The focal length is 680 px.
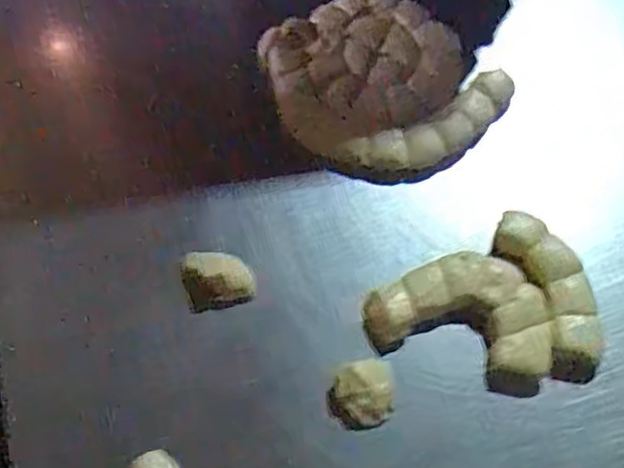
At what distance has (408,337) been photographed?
58.4 cm

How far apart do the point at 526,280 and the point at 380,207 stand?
146 millimetres

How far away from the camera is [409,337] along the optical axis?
1.917ft

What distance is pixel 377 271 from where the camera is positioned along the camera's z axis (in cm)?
62.2

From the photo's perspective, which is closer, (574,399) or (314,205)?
(574,399)

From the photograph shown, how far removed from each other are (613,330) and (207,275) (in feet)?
1.143

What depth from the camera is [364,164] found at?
25.80 inches

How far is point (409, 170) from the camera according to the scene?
0.680 m

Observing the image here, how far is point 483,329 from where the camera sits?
0.582 metres

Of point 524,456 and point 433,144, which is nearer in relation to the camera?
point 524,456

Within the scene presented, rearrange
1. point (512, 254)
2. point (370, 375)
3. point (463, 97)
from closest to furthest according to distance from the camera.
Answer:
point (370, 375)
point (512, 254)
point (463, 97)

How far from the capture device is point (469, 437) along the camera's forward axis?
1.827 ft

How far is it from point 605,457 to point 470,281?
0.171m

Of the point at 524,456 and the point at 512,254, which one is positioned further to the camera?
the point at 512,254

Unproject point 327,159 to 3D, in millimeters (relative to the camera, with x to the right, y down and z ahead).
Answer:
(15, -70, 642)

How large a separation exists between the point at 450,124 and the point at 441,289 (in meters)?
0.191

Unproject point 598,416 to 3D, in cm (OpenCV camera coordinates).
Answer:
(23.1, 14.7, 55.6)

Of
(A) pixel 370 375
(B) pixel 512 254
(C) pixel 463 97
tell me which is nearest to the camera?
(A) pixel 370 375

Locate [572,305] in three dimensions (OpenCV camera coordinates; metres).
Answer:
(0.218, 0.060, 0.577)

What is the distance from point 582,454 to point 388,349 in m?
0.171

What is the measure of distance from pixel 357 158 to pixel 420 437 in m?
0.257

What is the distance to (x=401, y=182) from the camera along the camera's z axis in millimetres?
662

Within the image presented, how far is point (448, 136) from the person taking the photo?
0.693m
